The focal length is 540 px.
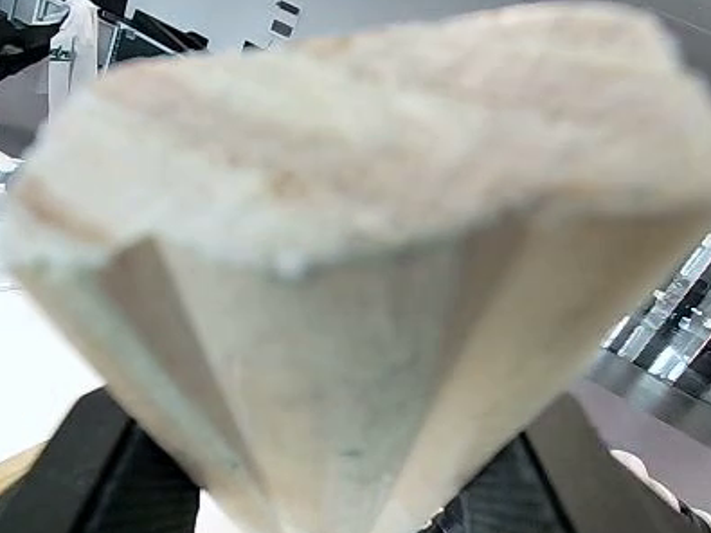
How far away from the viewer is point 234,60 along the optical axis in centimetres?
5.2

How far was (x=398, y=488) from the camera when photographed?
69mm

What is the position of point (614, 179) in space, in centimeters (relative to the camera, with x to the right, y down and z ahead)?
(1.9, -0.6, 4.4)

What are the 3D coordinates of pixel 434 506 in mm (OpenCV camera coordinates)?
(12, 35, 78)

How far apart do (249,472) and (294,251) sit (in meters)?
0.037

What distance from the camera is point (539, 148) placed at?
0.149ft

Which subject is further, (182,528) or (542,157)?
(182,528)

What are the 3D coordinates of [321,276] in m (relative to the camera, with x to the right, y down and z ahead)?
(-0.003, 0.001, 0.044)

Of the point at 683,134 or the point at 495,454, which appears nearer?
the point at 683,134

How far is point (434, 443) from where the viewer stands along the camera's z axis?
6.2cm

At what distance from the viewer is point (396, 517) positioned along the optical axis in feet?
0.251

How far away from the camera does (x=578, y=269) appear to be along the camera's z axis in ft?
0.153

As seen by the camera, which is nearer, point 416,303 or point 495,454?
point 416,303

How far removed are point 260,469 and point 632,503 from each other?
0.138ft

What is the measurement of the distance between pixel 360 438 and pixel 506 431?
18 millimetres

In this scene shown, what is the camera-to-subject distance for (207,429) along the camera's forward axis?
0.196 ft

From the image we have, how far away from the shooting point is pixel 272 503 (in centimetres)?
7.3

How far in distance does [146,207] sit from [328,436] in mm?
30

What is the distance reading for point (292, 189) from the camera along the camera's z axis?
0.045 meters

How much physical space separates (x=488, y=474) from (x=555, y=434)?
0.012 meters
